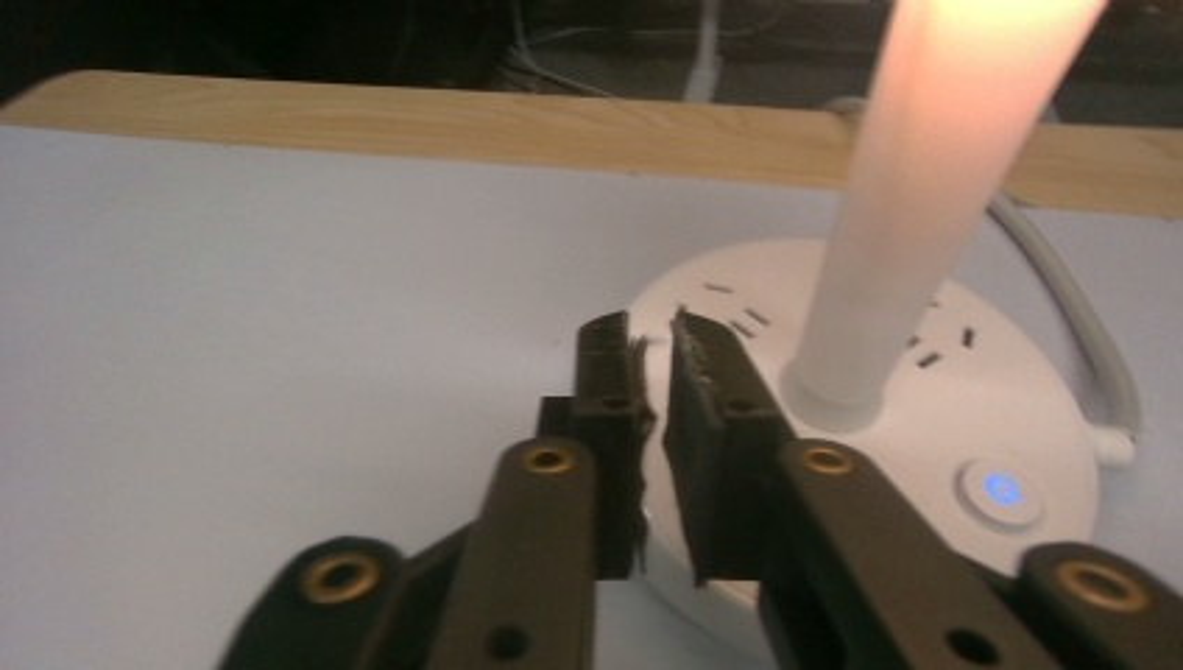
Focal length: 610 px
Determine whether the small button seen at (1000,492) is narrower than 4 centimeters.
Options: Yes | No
Yes

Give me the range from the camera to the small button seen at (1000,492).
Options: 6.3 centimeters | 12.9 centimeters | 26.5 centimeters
12.9 centimeters

